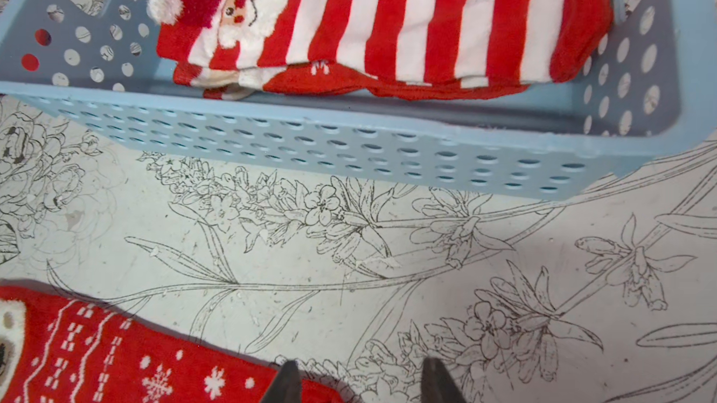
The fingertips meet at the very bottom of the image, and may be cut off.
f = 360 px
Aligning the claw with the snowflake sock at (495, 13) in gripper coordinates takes 6.3 centimetres right and 7.5 centimetres up.
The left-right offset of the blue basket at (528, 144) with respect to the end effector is 4.9 centimetres right.
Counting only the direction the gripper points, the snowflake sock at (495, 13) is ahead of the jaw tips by 12.3 centimetres.
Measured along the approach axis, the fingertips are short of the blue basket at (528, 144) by 3.9 centimetres.
